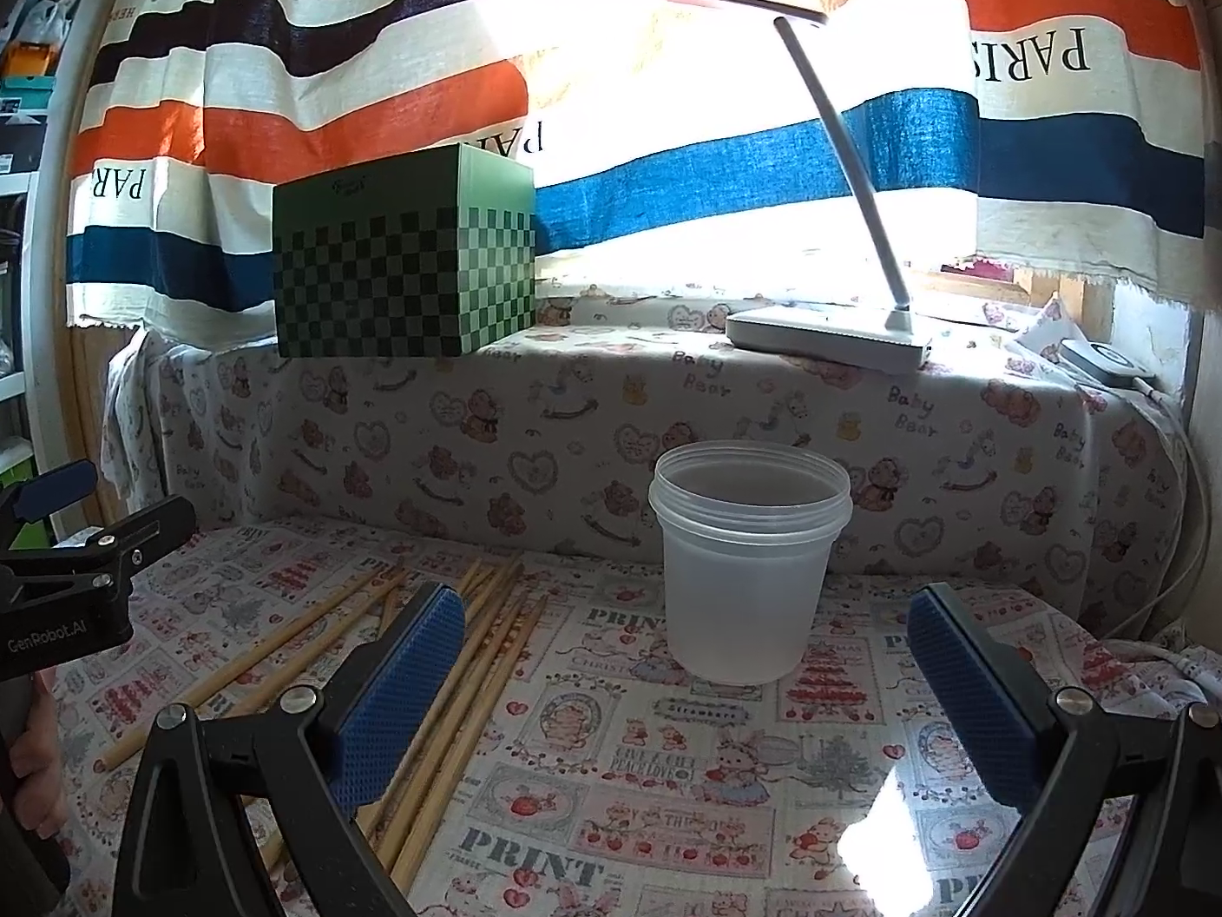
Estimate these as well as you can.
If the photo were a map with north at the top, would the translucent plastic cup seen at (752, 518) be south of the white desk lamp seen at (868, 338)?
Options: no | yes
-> yes
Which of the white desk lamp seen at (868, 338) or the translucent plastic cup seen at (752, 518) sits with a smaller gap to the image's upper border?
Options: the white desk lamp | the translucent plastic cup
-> the white desk lamp
